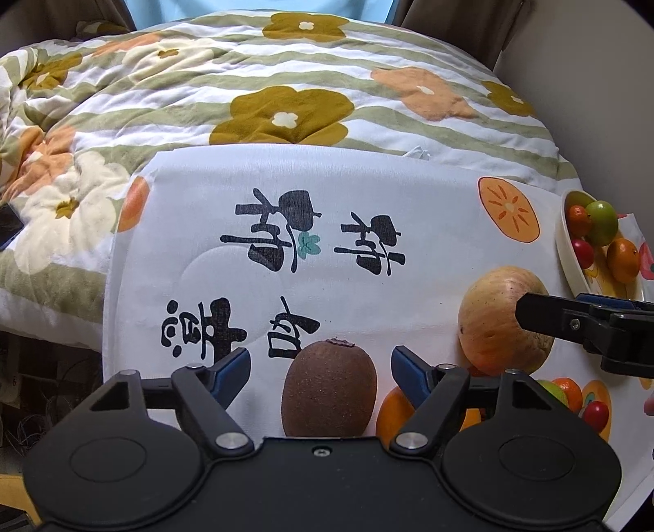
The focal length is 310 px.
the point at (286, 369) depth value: 6.9 in
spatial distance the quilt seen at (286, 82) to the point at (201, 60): 10.7 in
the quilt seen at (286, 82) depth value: 22.7 in
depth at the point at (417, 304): 8.1 in
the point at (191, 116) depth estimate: 20.4 in
